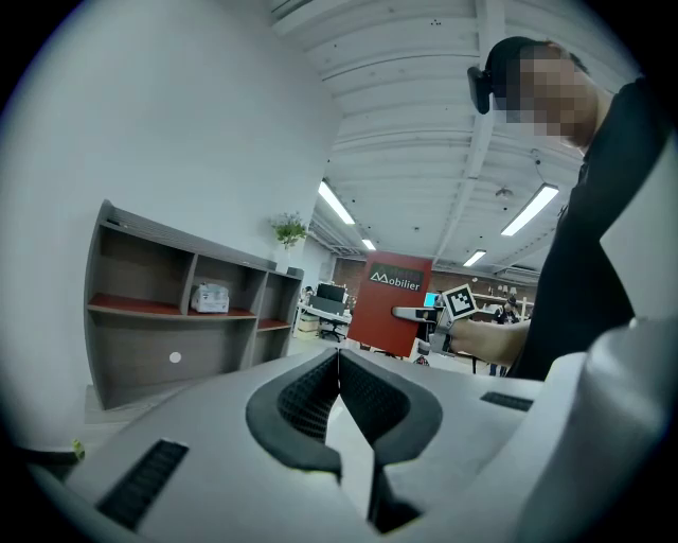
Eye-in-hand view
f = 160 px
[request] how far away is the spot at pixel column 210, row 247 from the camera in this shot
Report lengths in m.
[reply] About 0.521 m.
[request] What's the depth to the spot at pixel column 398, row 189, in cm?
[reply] About 220.1 cm.
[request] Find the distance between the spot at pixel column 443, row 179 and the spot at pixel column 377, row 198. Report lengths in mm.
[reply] About 1161 mm.
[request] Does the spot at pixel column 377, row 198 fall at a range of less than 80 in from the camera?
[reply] No.
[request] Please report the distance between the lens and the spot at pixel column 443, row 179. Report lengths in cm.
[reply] About 161.3 cm.
